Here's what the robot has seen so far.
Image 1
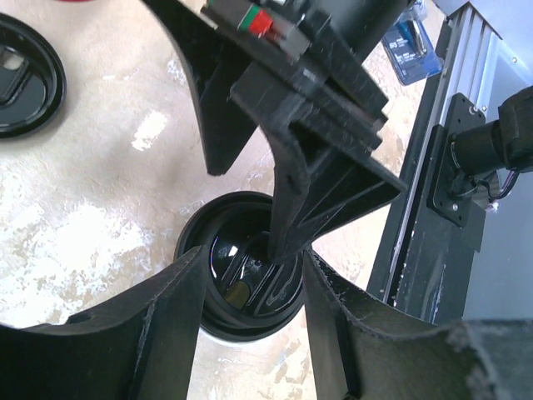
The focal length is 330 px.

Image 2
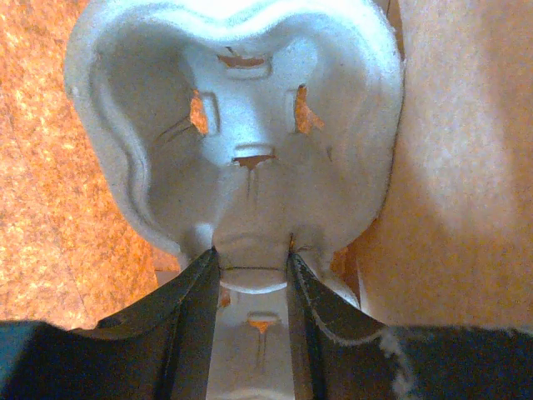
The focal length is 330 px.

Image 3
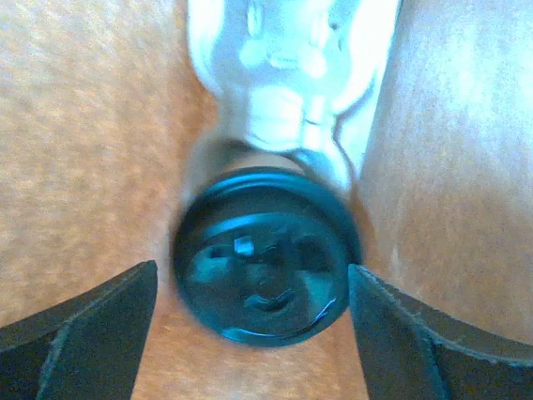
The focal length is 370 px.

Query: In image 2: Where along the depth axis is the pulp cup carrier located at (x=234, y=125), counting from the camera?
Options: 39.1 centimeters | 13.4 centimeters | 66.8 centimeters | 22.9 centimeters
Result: 13.4 centimeters
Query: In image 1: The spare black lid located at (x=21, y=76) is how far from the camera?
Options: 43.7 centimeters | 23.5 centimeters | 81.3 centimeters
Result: 23.5 centimeters
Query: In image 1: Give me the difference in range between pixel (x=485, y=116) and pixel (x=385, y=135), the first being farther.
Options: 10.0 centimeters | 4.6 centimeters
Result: 10.0 centimeters
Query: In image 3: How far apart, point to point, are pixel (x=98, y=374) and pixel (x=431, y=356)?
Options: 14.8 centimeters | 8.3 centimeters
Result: 8.3 centimeters
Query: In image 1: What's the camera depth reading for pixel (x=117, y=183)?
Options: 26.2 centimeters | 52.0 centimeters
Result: 26.2 centimeters
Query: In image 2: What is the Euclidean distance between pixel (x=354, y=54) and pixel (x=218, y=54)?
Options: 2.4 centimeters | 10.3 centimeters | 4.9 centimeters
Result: 4.9 centimeters
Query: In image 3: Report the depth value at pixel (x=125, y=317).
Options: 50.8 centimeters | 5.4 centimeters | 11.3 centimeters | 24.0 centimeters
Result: 11.3 centimeters
